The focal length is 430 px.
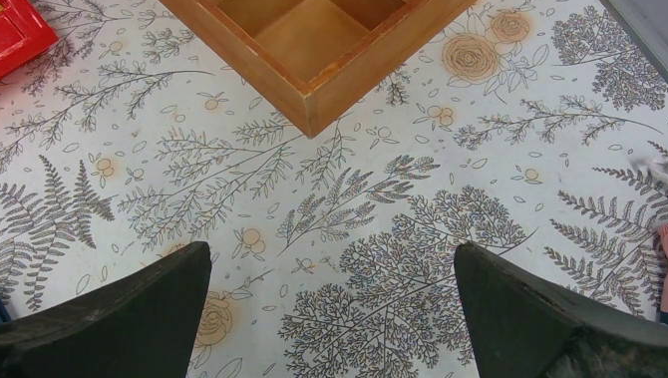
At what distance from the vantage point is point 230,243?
0.834 ft

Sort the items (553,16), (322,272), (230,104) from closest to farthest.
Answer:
(322,272), (230,104), (553,16)

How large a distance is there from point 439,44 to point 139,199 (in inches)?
8.91

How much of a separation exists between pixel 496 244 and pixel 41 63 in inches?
13.07

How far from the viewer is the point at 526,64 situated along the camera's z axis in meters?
0.297

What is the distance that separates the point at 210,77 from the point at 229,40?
0.042 metres

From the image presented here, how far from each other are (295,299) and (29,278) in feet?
0.516

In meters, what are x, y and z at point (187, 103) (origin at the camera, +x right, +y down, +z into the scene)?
(-0.099, -0.058, 0.292)

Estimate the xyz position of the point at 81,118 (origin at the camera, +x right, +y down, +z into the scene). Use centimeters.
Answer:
(-17.0, -4.7, 28.9)

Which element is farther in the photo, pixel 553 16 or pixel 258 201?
pixel 553 16

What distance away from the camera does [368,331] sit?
0.767ft

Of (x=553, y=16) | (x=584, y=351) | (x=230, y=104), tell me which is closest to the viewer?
(x=584, y=351)

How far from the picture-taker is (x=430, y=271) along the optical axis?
0.806 feet

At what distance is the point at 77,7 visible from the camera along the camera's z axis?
1.069ft

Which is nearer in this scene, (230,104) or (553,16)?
(230,104)

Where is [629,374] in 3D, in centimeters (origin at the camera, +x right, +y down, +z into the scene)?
(4.3, 2.7, 6.1)

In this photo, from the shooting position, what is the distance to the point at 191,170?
0.273 metres

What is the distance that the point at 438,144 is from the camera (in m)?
0.276

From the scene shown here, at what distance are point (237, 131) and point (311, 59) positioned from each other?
0.072 meters

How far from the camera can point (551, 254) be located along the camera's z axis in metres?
0.247

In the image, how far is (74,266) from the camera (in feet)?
0.823

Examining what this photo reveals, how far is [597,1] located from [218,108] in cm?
28.4
